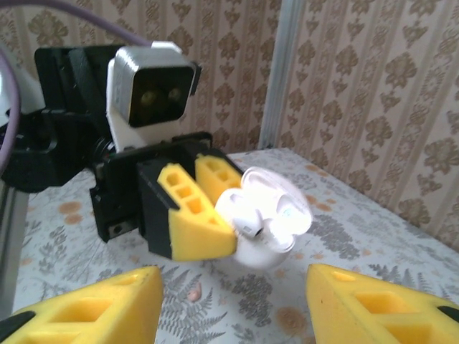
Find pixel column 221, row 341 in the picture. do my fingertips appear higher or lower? Higher.
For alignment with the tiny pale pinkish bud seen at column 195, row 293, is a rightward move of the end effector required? No.
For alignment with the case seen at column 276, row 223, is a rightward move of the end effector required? Yes.
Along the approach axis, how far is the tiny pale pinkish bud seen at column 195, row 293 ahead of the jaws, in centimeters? 20.9 centimeters.
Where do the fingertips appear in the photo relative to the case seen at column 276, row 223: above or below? Below.
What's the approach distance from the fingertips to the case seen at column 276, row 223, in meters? 0.057 meters.
